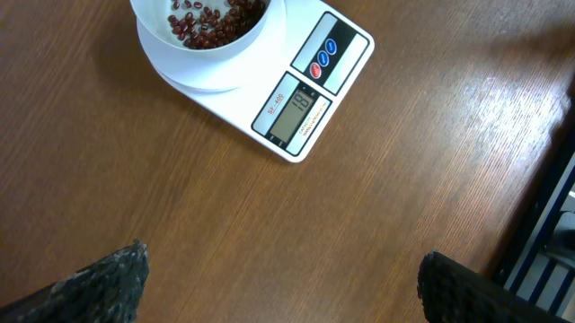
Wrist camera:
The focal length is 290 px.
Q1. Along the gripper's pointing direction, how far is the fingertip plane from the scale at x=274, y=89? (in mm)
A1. 220 millimetres.

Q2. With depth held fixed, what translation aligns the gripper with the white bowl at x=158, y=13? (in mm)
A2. Roughly 117 millimetres left and 78 millimetres up.

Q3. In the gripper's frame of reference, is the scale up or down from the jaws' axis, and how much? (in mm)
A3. Estimate: 10 millimetres up.

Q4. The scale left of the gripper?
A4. yes

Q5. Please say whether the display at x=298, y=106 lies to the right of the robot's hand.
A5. yes

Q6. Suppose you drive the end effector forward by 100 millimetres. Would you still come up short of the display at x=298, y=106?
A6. yes

